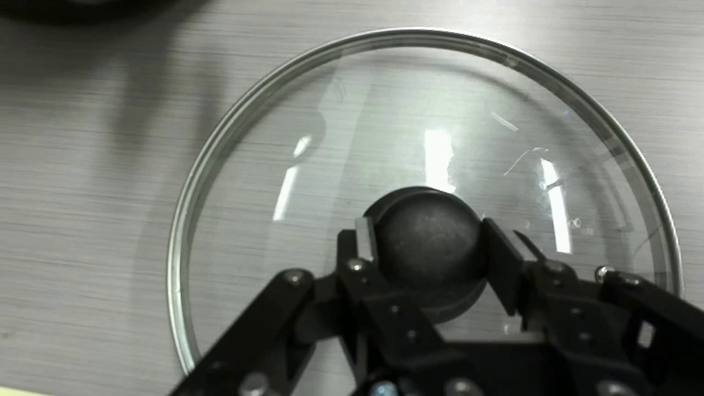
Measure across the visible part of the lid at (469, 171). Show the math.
Actual span ~ 24.4 cm
Opposite edges: (174, 218), (634, 145)
Span in the image = sqrt((634 - 174)**2 + (218 - 145)**2) = 466 px
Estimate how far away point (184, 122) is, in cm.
25.3
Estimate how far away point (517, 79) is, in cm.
23.9
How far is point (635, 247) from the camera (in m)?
0.215
